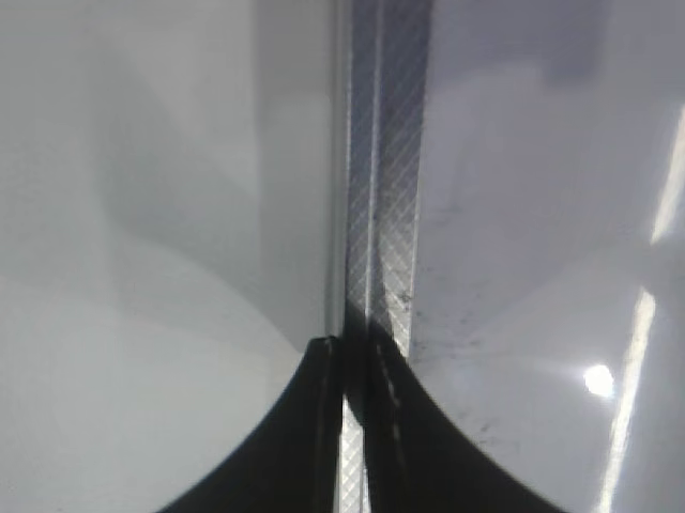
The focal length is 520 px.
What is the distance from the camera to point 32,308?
11.4 cm

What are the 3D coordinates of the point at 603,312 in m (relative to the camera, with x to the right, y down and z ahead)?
(0.066, 0.019, 0.134)

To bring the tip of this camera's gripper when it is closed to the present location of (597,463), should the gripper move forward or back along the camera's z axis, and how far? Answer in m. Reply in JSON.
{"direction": "forward", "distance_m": 0.033}

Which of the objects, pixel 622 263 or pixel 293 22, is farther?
pixel 622 263

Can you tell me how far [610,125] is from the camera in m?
0.12

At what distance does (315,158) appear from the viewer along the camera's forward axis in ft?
0.37

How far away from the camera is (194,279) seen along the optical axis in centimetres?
11.8

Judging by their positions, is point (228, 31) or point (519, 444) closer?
point (228, 31)

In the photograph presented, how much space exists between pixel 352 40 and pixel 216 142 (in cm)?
3.4

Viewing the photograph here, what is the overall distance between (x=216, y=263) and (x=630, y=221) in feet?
0.32

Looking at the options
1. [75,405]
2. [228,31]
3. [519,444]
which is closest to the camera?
[228,31]

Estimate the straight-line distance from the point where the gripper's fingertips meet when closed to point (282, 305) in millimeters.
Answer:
26

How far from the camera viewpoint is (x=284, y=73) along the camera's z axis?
4.16 inches

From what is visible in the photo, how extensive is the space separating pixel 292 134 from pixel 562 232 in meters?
0.07

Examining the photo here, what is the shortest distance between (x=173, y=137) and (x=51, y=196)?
2.7cm

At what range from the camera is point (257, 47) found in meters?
0.10

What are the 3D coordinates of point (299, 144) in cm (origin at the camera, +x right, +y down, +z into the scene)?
(-0.9, -2.0, 11.1)

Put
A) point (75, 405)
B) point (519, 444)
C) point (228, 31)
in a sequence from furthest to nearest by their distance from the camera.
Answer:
point (519, 444)
point (75, 405)
point (228, 31)

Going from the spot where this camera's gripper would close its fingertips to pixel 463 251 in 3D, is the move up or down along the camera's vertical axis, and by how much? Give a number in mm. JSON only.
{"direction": "up", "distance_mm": 32}

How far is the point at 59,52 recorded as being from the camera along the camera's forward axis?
0.10 meters

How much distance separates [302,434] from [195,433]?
2.54 inches

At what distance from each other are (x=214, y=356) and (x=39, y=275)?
4.1cm

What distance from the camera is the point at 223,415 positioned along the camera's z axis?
131 mm

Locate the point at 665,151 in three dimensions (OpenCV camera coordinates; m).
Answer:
(0.074, -0.020, 0.122)

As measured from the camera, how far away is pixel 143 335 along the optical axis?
12.1 centimetres

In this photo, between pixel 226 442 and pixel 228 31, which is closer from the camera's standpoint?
pixel 228 31

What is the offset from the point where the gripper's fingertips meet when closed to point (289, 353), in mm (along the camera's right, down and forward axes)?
(-16, -7, 9)
